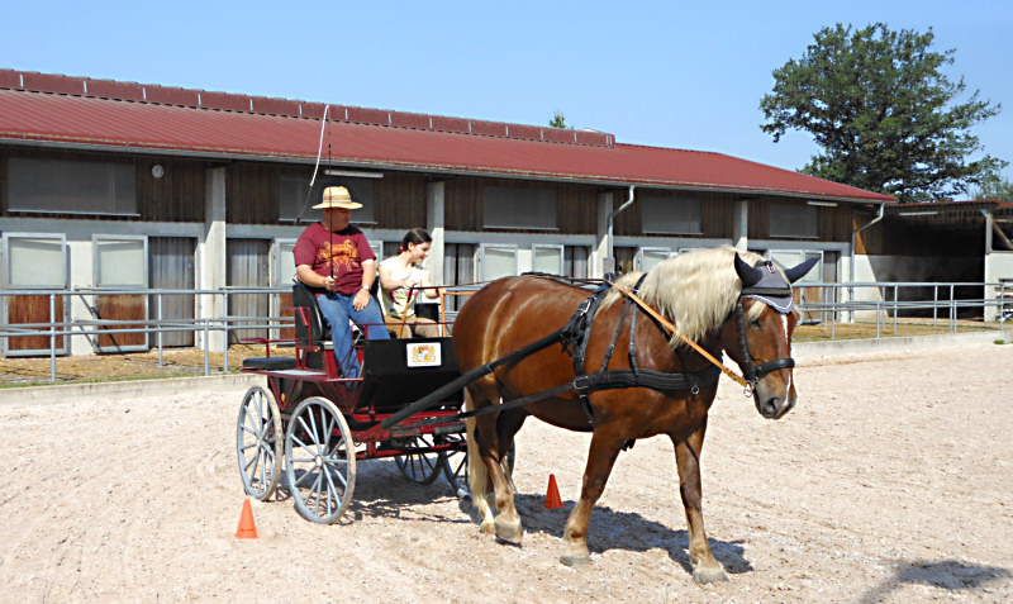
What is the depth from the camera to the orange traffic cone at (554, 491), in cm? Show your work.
Edge pixels: (549, 474), (559, 508)
Physical size across the view ≈ 26.1 cm
Size in the image = sqrt((559 - 549)^2 + (508 - 474)^2) = 35 px
Focal length ≈ 960 px
Distance = focal length * physical size / size in the image = 960 * 26.1 / 35 = 715.9 cm
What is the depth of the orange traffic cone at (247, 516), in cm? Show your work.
Edge pixels: (247, 498), (247, 539)
Physical size across the view ≈ 26.0 cm
Size in the image = 539 - 498 = 41 px
Distance = focal length * physical size / size in the image = 960 * 26.0 / 41 = 608.8 cm
